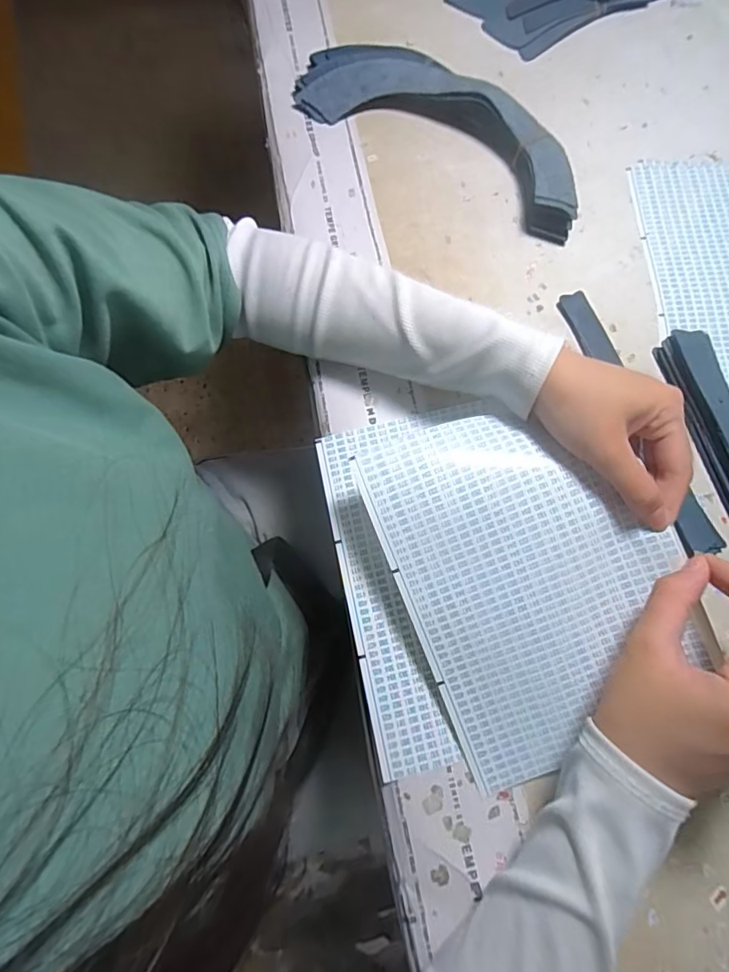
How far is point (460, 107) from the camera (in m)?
0.40
